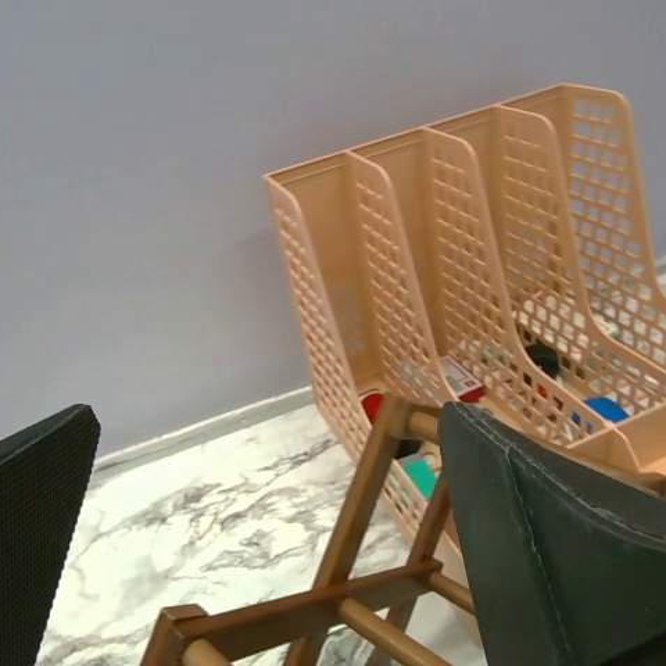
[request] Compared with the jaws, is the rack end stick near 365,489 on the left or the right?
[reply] The rack end stick near 365,489? right.
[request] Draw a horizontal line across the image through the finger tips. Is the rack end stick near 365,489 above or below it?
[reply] The rack end stick near 365,489 appears below the finger tips in the image.
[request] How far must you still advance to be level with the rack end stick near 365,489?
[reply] The rack end stick near 365,489: 6.0 centimeters.
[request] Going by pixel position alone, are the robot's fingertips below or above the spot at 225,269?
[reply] In the 2D image, the robot's fingertips are below the spot at 225,269.
